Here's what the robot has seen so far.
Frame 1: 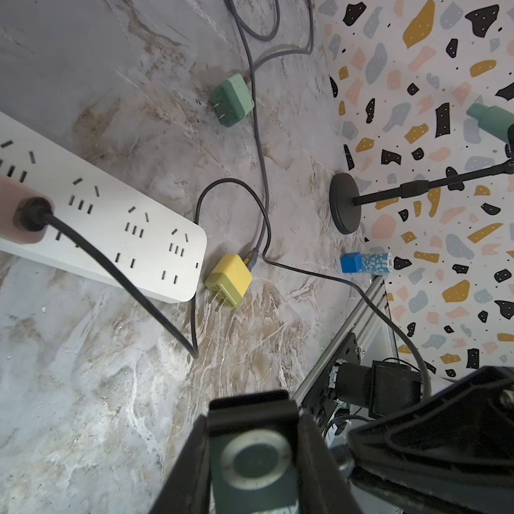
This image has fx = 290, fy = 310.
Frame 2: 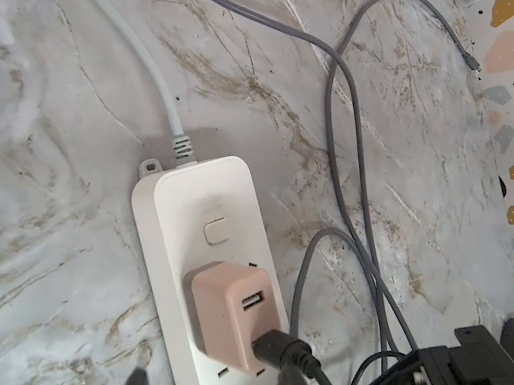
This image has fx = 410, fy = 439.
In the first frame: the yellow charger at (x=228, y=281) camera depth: 32.0 centimeters
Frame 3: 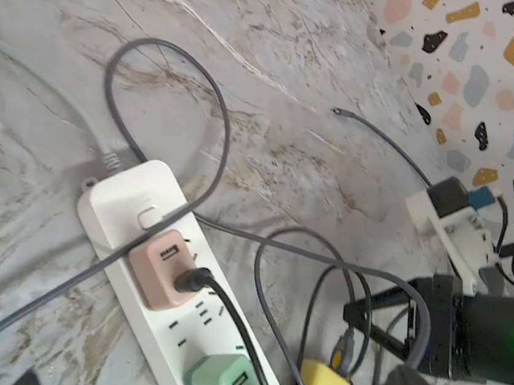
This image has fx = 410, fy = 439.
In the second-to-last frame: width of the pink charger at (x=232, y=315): 3.9 centimeters
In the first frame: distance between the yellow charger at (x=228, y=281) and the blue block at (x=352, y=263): 34.0 centimeters
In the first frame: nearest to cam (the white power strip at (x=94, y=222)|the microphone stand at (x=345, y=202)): the white power strip
